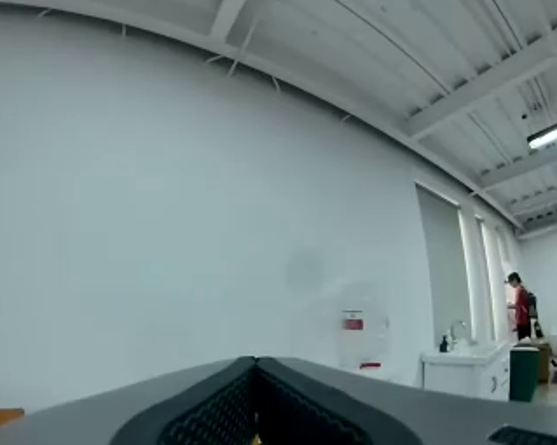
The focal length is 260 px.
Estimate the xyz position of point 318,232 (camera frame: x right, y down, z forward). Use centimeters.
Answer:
(24.6, 6.3, 160.7)

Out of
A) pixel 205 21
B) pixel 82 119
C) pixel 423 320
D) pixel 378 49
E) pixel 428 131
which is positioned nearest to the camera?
pixel 82 119

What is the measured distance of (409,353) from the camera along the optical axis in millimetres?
1809

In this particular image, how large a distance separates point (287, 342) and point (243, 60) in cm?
170.4

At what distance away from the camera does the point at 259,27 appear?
1.498 m

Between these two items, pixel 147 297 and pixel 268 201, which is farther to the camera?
pixel 268 201

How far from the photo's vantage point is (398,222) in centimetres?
219.1

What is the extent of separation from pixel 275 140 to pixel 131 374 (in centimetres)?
147.7

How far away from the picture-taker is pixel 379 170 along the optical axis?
2248 mm

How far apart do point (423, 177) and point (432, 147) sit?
1.112ft

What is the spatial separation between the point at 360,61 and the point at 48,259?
2.271 metres

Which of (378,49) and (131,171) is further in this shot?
(378,49)

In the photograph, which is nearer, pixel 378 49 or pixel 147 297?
pixel 147 297

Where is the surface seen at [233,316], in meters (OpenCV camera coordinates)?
(-0.205, 0.437, 1.157)

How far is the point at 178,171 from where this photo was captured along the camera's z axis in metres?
1.212

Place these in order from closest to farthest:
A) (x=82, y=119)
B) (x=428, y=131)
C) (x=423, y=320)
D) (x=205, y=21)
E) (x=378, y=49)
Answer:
(x=82, y=119), (x=205, y=21), (x=378, y=49), (x=423, y=320), (x=428, y=131)

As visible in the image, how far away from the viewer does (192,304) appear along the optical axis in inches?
42.20

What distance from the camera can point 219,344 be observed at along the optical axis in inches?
42.61

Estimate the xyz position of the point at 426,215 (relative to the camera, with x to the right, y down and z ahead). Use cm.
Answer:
(164.7, -8.5, 276.9)

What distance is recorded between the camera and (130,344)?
88.0 centimetres

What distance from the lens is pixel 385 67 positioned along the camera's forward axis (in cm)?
184.9

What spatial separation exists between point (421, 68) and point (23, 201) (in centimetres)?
266.5

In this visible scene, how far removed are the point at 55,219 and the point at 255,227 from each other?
935 mm
